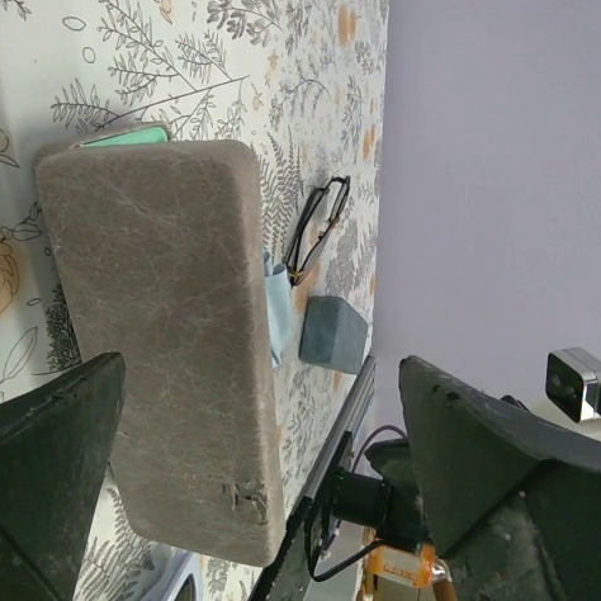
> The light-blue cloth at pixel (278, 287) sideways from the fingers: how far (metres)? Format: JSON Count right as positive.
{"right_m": 0.01}
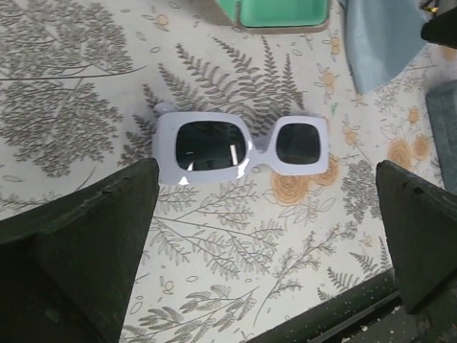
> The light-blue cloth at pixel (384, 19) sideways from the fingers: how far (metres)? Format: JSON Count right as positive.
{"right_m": 0.12}
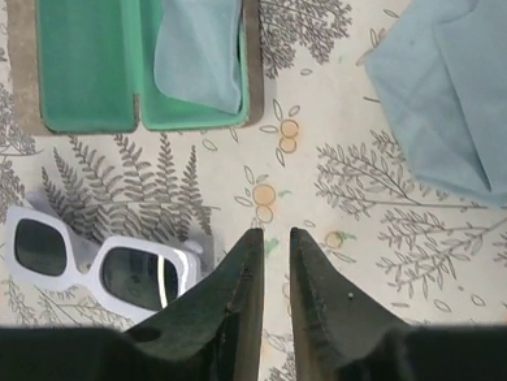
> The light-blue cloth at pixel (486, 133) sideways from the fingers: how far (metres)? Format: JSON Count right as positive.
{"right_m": 0.08}
